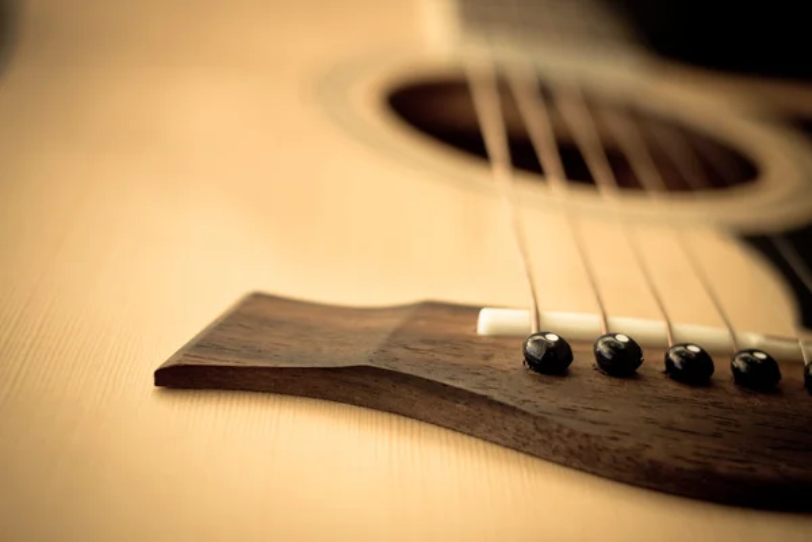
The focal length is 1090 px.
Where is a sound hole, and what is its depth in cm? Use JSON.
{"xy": [466, 136], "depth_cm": 29.7}
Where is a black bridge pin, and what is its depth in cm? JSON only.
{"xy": [547, 352], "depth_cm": 16.7}
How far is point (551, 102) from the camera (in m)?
0.285
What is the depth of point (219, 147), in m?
0.228
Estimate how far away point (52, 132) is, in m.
0.223
